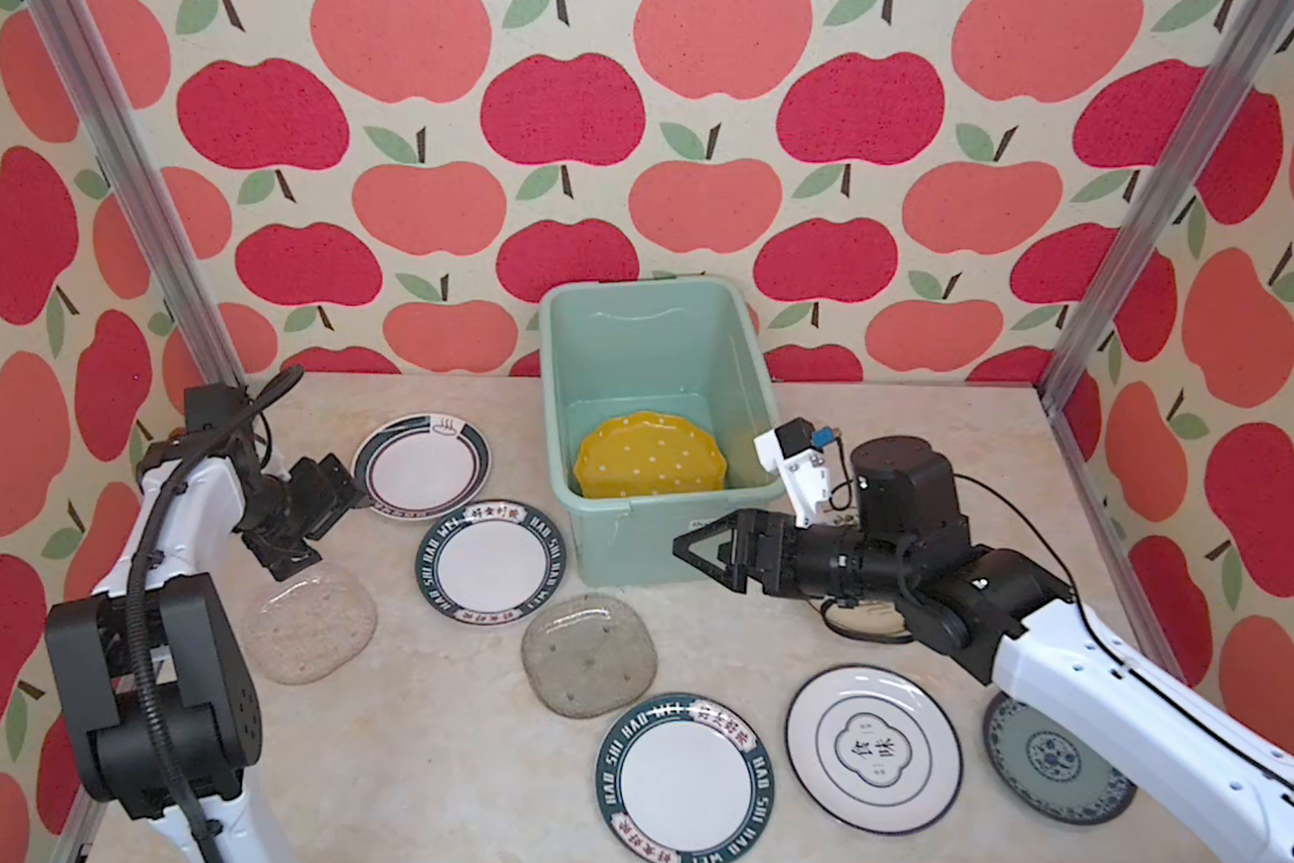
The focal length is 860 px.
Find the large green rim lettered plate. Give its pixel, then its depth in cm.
(685, 782), 87.1 cm
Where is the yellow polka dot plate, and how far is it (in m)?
(629, 456), 1.141 m
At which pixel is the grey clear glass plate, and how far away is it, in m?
(587, 654), 0.974 m
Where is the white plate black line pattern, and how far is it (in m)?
(872, 748), 0.895 m
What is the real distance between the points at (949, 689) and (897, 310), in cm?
51.8
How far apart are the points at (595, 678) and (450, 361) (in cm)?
53.1
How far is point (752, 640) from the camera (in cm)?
99.1
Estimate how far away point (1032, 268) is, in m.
1.122
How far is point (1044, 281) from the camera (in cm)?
114.8
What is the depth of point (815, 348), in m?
1.236
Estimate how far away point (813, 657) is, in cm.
97.0
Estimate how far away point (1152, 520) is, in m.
1.052
